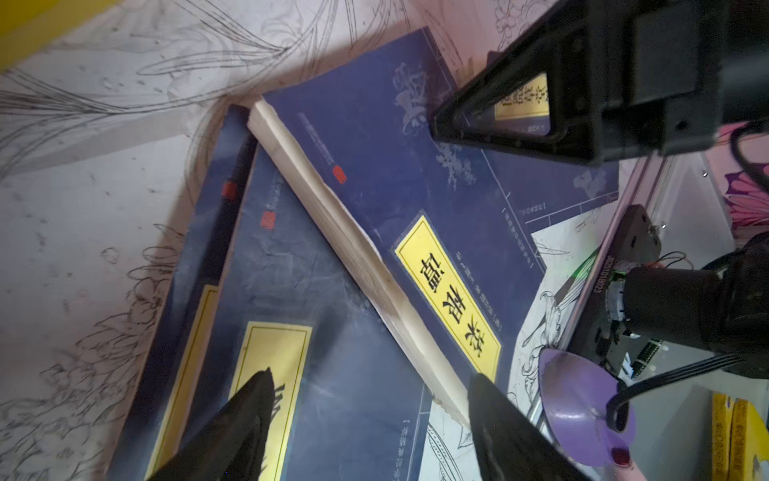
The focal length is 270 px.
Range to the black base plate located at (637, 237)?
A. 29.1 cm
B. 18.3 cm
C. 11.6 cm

A

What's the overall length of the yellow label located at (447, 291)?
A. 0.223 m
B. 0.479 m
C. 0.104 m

C

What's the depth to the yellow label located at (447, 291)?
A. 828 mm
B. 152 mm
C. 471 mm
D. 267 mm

B

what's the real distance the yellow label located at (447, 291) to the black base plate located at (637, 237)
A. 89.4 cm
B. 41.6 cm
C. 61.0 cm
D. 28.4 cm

D

